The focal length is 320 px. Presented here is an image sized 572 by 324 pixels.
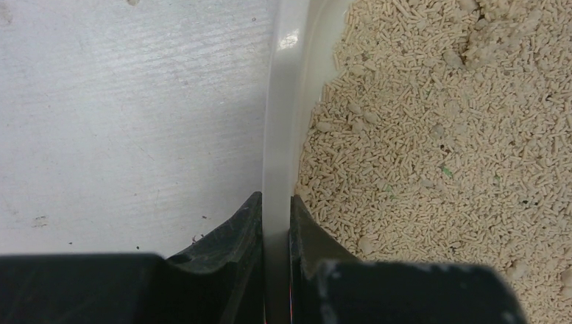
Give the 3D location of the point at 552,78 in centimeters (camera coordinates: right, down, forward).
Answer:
(14.9, -4.7, 17.5)

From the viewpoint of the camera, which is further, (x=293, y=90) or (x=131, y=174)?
(x=131, y=174)

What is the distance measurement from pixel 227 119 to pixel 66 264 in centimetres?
13.8

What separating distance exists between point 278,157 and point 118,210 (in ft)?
0.362

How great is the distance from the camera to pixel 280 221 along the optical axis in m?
0.111

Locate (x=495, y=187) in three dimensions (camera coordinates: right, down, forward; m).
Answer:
(0.124, 0.015, 0.186)

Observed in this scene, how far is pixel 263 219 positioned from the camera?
0.362 feet

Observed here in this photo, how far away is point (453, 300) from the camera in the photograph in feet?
0.103

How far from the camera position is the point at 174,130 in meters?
0.167

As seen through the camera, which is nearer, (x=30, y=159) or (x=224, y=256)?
(x=224, y=256)

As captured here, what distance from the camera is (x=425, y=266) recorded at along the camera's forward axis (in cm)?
3.4

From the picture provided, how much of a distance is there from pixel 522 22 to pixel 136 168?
219mm

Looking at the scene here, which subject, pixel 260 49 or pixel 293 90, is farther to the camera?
pixel 260 49

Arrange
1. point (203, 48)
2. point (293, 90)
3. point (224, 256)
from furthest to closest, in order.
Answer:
1. point (203, 48)
2. point (293, 90)
3. point (224, 256)

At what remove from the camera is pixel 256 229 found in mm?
103

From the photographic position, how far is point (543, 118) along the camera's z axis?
179 mm

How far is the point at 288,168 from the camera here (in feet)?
0.374

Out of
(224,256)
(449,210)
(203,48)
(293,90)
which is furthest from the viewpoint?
(449,210)

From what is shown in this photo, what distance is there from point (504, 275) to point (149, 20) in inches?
10.05

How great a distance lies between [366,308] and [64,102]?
17.9 cm

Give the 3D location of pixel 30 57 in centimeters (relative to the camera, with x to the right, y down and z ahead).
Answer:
(-12.3, -5.0, 15.2)

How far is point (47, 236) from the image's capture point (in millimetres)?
172

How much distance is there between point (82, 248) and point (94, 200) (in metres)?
0.030
